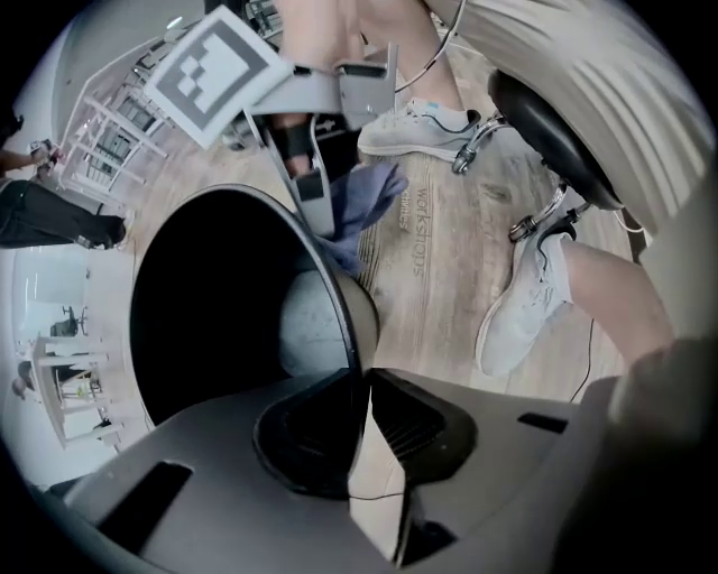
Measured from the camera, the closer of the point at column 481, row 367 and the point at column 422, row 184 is the point at column 481, row 367.
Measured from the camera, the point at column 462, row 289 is 28.5 cm away.
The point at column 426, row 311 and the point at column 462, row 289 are 8.0 cm apart.
